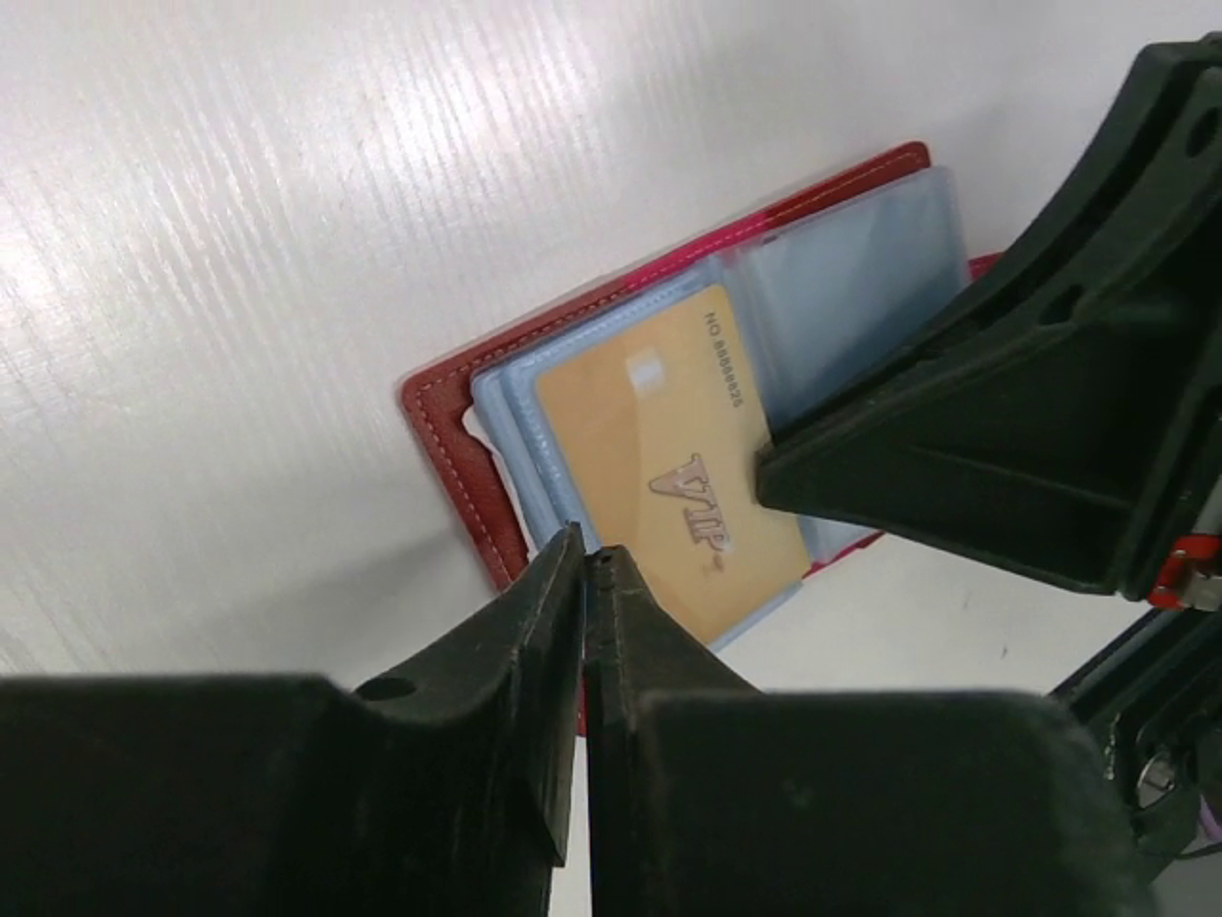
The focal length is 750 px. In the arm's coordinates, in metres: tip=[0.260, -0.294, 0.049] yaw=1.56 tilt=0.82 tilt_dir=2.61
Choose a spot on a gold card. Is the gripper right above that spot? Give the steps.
Gold card: pixel (655, 411)
Where the gripper would land: (537, 532)
Gap right in the image ≈ 0.029 m
Gap up in the image ≈ 0.026 m
Image right, in the arm's axes = (cos(yaw), sin(yaw)) = (cos(1.56), sin(1.56)) = (0.011, 1.000)
Image up, in the arm's axes = (-sin(yaw), cos(yaw)) = (-1.000, 0.011)
Move = gap right × image right + gap up × image up = 0.029 × (0.011, 1.000) + 0.026 × (-1.000, 0.011) = (-0.026, 0.029) m
New position = tip + move = (0.260, -0.294) + (-0.026, 0.029) = (0.234, -0.265) m
Distance to move = √((-0.026)² + 0.029²) = 0.039 m
Lined up (within 0.02 m)? 0.039 ≥ 0.02, so no
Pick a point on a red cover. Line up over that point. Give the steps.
Red cover: pixel (440, 390)
Where the gripper would land: (537, 532)
Gap right in the image ≈ -0.018 m
Gap up in the image ≈ 0.032 m
Image right, in the arm's axes = (cos(yaw), sin(yaw)) = (cos(1.56), sin(1.56)) = (0.011, 1.000)
Image up, in the arm's axes = (-sin(yaw), cos(yaw)) = (-1.000, 0.011)
Move = gap right × image right + gap up × image up = -0.018 × (0.011, 1.000) + 0.032 × (-1.000, 0.011) = (-0.032, -0.018) m
New position = tip + move = (0.260, -0.294) + (-0.032, -0.018) = (0.228, -0.312) m
Distance to move = √((-0.032)² + (-0.018)²) = 0.037 m
Lined up before the move (within 0.02 m)? 0.037 ≥ 0.02, so no
